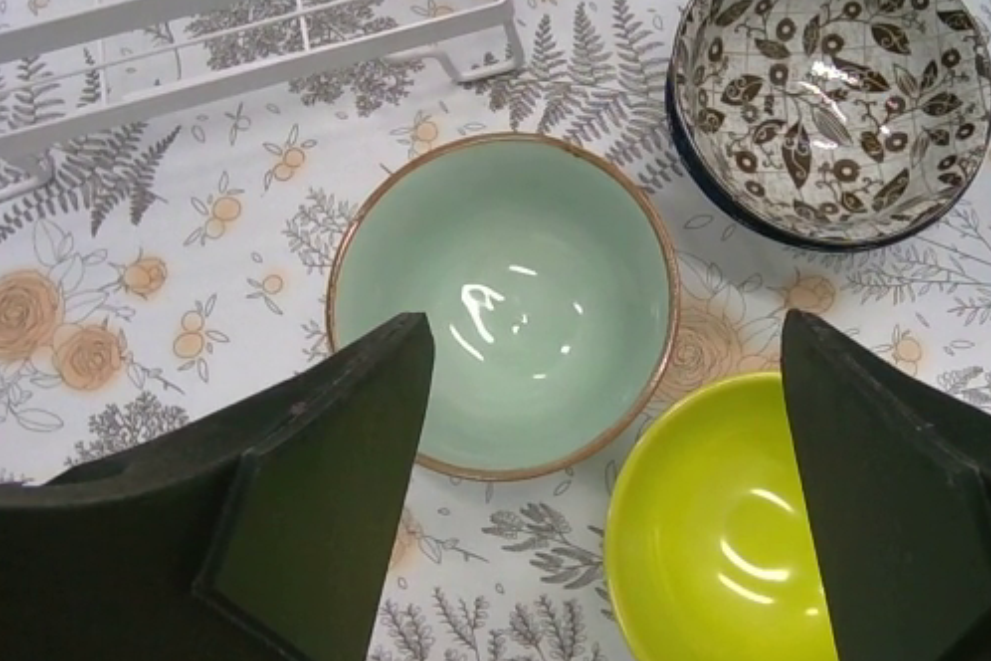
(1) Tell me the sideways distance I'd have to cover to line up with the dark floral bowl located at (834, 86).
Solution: Right: 93 millimetres.
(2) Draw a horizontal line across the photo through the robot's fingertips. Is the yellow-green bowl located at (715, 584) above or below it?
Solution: Below.
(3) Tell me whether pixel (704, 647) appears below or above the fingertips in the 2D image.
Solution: Below.
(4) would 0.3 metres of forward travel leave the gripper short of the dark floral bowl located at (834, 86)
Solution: No.
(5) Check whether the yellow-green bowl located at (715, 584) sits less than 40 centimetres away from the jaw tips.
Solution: Yes.
